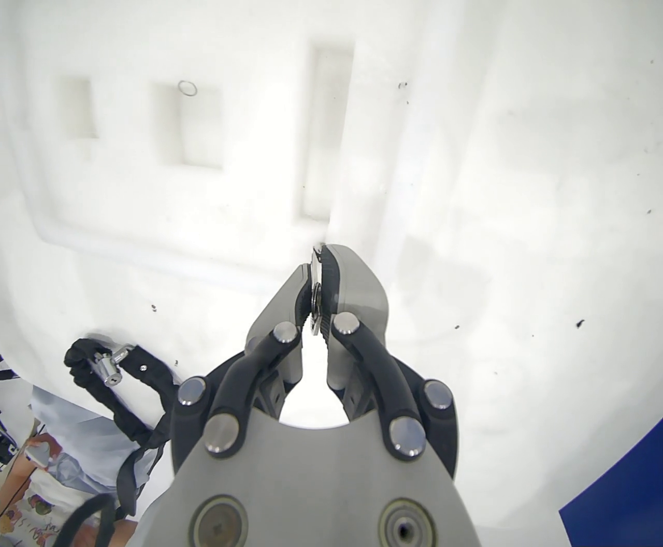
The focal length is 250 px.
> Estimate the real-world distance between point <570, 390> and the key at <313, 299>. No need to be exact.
10 in
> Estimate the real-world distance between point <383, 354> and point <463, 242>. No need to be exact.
5 in
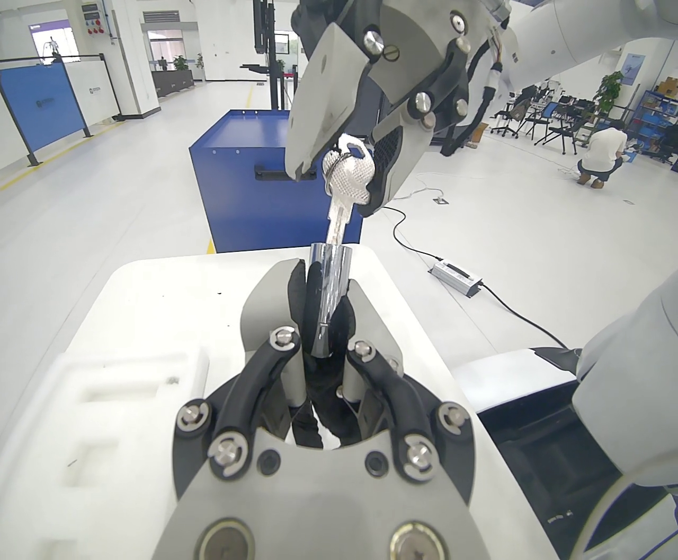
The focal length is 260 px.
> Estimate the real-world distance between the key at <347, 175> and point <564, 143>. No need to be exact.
262 in
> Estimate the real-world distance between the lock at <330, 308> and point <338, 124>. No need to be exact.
3 in
